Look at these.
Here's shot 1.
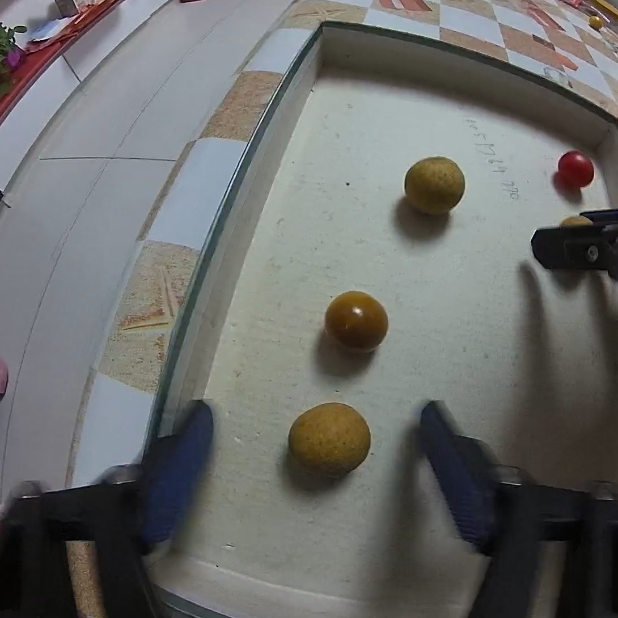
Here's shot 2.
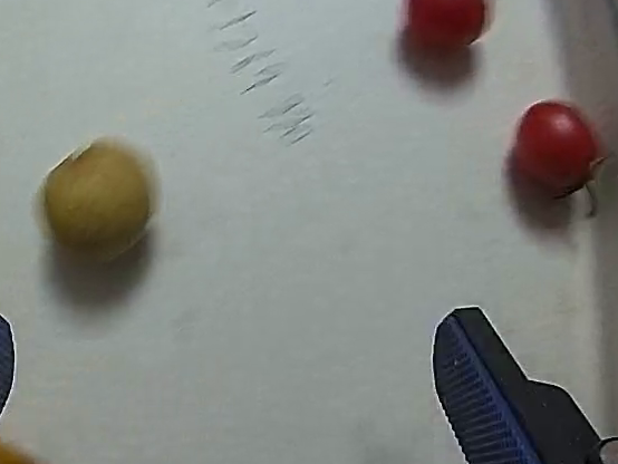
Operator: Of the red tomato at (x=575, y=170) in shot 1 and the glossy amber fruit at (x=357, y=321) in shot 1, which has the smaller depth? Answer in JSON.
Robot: {"value": "glossy amber fruit"}
